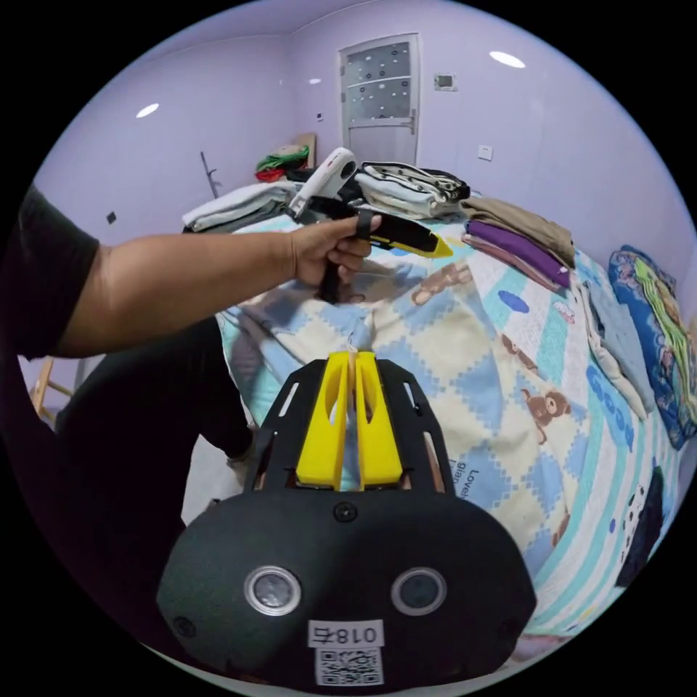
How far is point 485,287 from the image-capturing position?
375 mm

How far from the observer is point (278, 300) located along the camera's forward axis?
1.025ft

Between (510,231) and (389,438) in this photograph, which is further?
(510,231)

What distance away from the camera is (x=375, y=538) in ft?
0.126

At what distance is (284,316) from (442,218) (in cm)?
68.4

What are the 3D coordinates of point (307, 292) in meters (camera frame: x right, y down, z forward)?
(-0.069, -0.101, 0.317)

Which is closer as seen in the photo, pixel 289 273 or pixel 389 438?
pixel 389 438

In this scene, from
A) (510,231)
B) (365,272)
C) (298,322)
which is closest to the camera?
(298,322)

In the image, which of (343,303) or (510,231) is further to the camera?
(510,231)

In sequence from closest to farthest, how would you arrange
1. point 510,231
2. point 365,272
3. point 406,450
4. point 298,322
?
1. point 406,450
2. point 298,322
3. point 365,272
4. point 510,231

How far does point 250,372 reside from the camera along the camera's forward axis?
0.284m

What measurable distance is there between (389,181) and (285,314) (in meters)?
0.659

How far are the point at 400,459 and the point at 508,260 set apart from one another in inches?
25.32

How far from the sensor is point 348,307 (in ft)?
0.970

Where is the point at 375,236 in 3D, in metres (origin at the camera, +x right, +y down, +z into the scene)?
(0.032, -0.150, 0.233)

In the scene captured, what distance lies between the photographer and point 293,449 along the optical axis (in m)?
0.066

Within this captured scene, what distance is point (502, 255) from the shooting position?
1.453ft

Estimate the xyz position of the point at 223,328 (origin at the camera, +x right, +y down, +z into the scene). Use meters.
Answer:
(-0.229, -0.048, 0.329)

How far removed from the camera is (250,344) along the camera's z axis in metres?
0.299

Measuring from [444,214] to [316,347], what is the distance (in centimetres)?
69.8

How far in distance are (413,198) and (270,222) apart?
46.5cm

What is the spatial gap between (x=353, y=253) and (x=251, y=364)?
0.217m

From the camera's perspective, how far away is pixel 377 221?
0.219 metres
